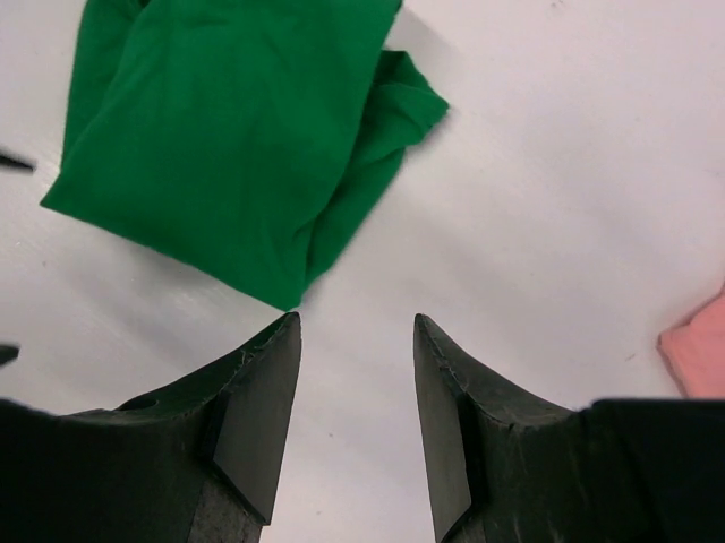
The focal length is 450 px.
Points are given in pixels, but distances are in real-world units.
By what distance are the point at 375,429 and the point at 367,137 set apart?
22.3 cm

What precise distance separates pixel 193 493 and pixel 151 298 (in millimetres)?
299

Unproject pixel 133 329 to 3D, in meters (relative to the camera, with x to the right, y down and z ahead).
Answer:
(-0.178, 0.045, 0.331)

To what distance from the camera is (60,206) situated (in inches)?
11.74

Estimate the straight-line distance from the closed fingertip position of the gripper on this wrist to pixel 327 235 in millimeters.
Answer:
170

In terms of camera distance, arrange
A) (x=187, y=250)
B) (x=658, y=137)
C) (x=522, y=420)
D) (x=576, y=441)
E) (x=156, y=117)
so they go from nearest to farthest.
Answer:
(x=576, y=441) → (x=522, y=420) → (x=156, y=117) → (x=187, y=250) → (x=658, y=137)

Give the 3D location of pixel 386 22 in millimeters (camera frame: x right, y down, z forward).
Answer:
(9, -140, 249)

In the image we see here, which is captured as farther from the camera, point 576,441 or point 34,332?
point 34,332

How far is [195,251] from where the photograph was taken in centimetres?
30.5

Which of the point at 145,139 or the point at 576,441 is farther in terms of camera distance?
the point at 145,139

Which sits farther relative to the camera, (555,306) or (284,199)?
(555,306)

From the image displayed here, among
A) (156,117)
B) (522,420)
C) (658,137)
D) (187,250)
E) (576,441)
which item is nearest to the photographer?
(576,441)

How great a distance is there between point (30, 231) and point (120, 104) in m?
0.123

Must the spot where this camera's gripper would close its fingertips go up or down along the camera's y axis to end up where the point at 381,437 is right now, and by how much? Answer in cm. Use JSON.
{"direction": "down", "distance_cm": 11.6}

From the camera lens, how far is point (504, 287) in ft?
1.133

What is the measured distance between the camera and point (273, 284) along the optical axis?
12.14 inches

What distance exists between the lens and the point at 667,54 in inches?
13.05

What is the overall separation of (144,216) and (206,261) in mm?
51

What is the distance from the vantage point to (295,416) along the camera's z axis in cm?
34.8

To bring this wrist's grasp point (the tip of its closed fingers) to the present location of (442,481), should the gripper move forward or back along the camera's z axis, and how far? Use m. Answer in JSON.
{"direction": "back", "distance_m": 0.060}

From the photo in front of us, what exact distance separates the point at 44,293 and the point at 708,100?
52.0 cm

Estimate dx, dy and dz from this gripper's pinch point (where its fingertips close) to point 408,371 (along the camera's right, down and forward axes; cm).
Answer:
(3.4, 6.2, 20.0)

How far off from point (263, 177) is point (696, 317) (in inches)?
13.53

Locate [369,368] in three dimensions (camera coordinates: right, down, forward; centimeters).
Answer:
(-0.1, 7.7, 34.7)

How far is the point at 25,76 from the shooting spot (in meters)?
0.304

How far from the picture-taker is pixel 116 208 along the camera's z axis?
0.982 ft

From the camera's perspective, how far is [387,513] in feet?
1.194
